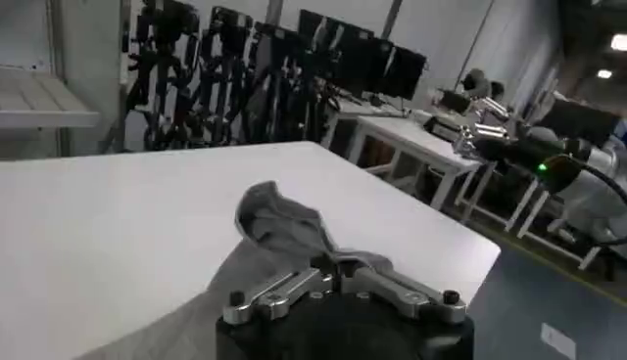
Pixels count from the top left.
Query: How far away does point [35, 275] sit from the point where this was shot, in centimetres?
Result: 33
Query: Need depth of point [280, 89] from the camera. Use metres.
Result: 1.50
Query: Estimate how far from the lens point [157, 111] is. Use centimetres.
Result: 106
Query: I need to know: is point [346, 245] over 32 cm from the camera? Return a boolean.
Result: true
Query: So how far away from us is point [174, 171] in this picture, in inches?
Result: 23
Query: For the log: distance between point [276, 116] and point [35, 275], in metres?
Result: 1.24
